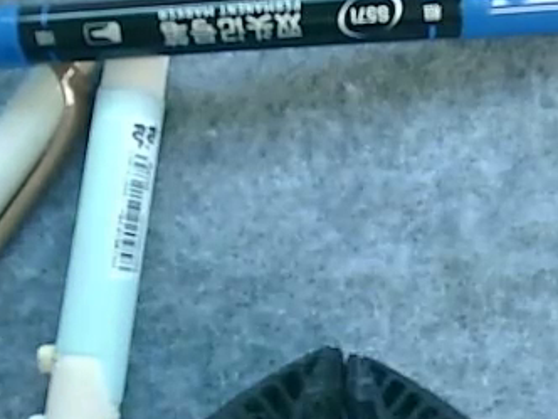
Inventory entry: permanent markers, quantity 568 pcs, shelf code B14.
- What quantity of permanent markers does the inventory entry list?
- 568 pcs
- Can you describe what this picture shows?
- A dark permanent marker with blue ends lies across the top of a grey fabric surface, with a pale blue tube-shaped object bearing a barcode below it, part of a pale and brown object at the left edge, and black gripper fingertips at the bottom.
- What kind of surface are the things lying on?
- A grey, felt-like fabric surface
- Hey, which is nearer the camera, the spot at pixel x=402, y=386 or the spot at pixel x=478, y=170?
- the spot at pixel x=402, y=386
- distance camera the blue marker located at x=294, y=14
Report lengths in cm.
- about 13.2 cm
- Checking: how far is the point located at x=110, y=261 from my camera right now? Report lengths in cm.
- about 14.1 cm
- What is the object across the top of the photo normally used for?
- Writing or making permanent marks
